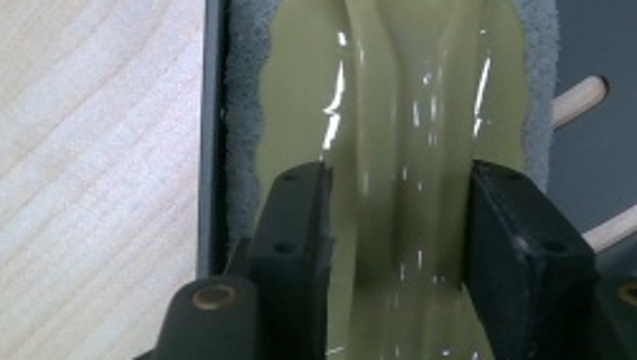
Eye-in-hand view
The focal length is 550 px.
Say the depth of point (120, 115). (in millimetres)
155
Would you say the scrubber at (392, 160) sits under 55 mm away from the camera?
No
Compute the depth of point (153, 120) in camera coordinates. (in millimetres)
155
What distance is point (607, 160) from the camera at? (in millimetres)
156
What distance is point (199, 305) from the camera at? (in millimetres)
68
